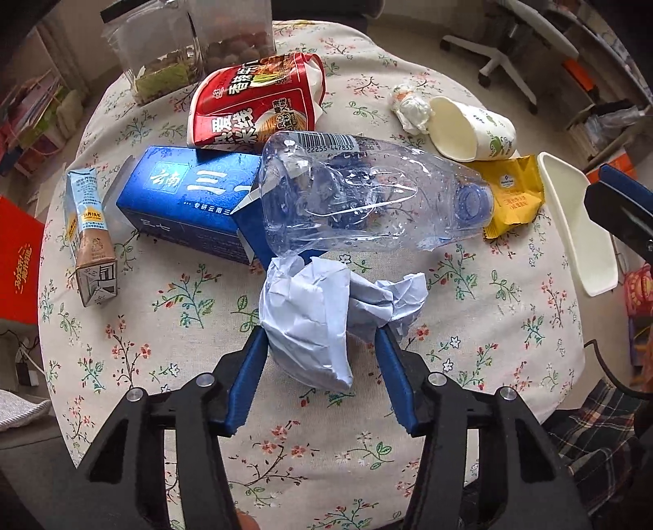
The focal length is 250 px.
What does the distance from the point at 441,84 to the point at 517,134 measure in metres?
0.709

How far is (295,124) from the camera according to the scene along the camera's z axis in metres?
0.143

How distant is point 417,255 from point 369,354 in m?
0.078

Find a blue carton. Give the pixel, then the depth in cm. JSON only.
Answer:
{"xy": [184, 200], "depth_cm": 13.3}

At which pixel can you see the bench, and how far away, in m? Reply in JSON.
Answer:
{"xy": [286, 457], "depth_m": 0.133}

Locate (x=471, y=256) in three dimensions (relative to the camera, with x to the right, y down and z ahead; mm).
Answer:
(122, -11, 180)

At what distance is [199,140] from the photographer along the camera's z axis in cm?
13.2

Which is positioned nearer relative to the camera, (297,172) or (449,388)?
(449,388)

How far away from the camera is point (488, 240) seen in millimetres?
186

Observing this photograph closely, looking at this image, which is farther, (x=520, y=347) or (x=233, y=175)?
(x=520, y=347)

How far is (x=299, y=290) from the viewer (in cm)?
10.1

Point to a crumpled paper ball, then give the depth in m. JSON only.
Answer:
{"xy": [323, 314], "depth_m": 0.096}

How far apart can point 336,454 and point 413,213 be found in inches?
6.18

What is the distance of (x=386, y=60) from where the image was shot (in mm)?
233

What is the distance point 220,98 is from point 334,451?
0.250 meters

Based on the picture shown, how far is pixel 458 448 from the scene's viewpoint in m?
0.045

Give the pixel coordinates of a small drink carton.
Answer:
[88, 237]

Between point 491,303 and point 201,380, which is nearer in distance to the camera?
point 201,380

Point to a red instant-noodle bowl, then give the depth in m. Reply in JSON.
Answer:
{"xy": [257, 102], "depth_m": 0.135}

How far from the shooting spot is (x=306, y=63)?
0.471ft

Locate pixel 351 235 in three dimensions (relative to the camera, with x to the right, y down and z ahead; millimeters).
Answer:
(13, -15, 110)

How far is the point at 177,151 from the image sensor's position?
14.3cm
